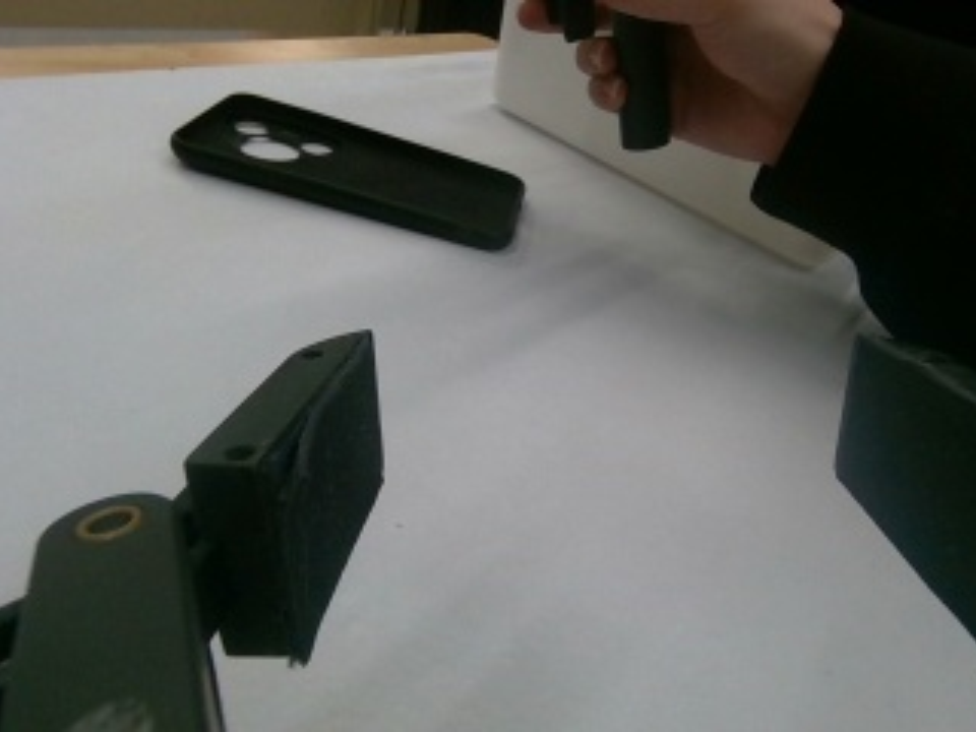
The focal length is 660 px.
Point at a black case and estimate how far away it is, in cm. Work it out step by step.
Location: (361, 172)
Edges: (189, 122), (515, 213)
Apparent span = √((515 − 189)² + (213 − 122)²) = 338 px
Real span ≈ 16.8 cm
Depth = focal length × real span / apparent span = 660 × 16.8 / 338 = 32.8 cm
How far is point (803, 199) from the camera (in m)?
0.29
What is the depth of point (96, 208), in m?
0.27
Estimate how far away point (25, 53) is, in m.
0.41
